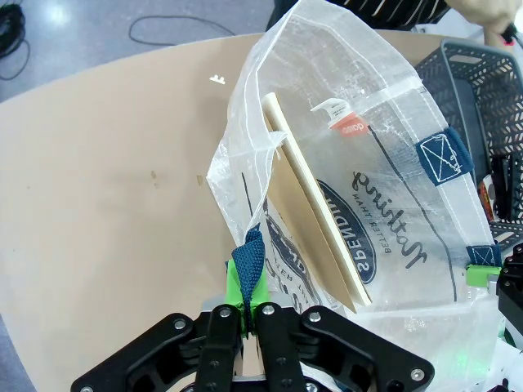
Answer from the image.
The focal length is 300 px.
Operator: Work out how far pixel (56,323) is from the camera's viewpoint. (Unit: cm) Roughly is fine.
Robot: About 33 cm.
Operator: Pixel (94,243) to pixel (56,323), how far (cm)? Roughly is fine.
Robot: Estimated: 15 cm.
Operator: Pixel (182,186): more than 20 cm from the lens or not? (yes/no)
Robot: yes
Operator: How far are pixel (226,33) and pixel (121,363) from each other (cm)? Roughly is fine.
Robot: Just about 145 cm.
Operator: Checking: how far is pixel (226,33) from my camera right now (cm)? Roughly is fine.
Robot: 125 cm or so.
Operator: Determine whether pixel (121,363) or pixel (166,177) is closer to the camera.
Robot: Pixel (121,363) is closer.
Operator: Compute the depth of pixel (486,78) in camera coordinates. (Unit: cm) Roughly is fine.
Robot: Pixel (486,78) sits about 41 cm away.
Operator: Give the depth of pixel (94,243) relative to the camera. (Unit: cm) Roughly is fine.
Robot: 34 cm from the camera.
